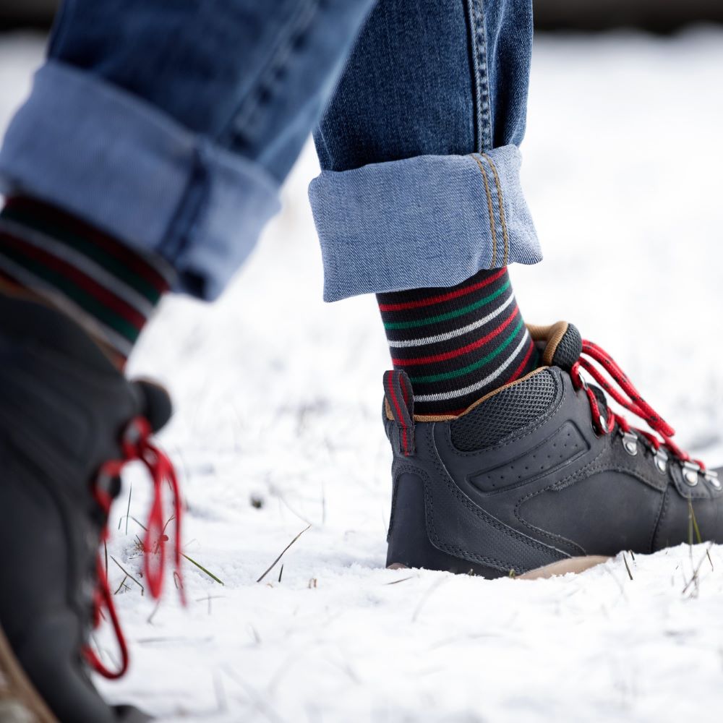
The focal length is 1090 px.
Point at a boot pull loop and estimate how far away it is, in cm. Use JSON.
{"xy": [400, 408], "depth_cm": 73.1}
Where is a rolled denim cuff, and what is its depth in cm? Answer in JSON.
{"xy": [421, 221], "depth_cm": 69.3}
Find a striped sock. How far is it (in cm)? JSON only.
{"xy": [458, 340], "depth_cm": 73.7}
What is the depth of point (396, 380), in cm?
72.8
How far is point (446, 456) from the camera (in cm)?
72.7
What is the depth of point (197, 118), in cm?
52.4
